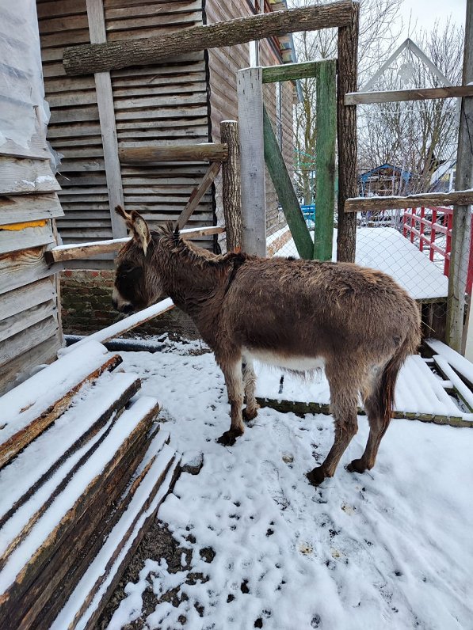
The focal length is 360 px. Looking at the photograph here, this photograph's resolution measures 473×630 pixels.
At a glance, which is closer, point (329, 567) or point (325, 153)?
point (329, 567)

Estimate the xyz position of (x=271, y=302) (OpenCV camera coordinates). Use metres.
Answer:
(0.26, -0.09, 2.62)

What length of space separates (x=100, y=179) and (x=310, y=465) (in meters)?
5.39

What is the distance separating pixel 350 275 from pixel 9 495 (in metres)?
2.26

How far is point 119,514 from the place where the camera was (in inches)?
84.4

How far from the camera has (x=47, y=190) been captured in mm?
2549

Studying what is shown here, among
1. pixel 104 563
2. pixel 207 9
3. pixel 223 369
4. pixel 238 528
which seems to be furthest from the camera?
pixel 207 9

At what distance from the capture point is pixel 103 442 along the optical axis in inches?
84.3

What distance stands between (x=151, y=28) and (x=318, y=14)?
2.76m

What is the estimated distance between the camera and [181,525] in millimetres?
2420

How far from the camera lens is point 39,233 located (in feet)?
8.44

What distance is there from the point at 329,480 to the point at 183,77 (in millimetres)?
5456

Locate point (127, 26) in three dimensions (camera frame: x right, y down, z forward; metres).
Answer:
(-1.58, -4.17, 5.14)

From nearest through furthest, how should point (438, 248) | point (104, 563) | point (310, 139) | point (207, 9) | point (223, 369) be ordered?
point (104, 563)
point (223, 369)
point (207, 9)
point (438, 248)
point (310, 139)

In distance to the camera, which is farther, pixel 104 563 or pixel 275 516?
pixel 275 516

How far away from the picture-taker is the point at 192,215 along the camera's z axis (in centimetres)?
566

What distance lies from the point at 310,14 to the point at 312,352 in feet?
11.4

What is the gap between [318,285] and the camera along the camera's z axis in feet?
8.09

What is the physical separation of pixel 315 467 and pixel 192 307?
5.50 feet

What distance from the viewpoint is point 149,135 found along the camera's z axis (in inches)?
215

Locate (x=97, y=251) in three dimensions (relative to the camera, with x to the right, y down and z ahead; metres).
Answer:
(-1.28, -0.59, 3.28)

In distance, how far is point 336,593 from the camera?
1.94 m

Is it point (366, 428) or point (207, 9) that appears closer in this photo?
point (366, 428)
